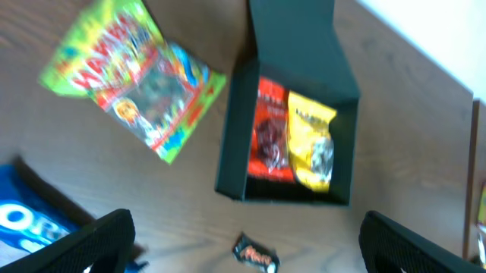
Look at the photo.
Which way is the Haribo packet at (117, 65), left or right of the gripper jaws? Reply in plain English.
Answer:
Left, I think.
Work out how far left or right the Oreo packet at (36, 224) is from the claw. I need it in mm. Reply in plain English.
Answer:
About 196 millimeters to the left.
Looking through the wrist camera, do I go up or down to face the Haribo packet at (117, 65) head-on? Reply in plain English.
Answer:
Up in the wrist-cam view.
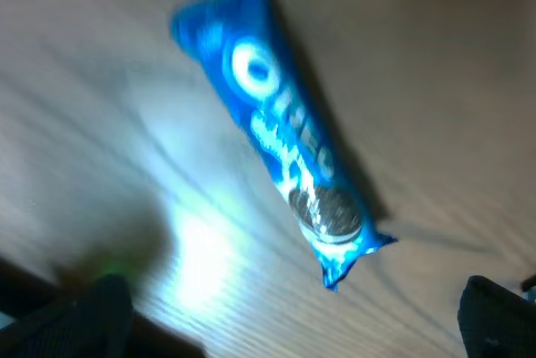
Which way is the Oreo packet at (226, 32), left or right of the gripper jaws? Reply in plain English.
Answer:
Left, I think.
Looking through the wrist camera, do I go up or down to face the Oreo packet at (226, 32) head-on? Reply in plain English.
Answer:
Up in the wrist-cam view.
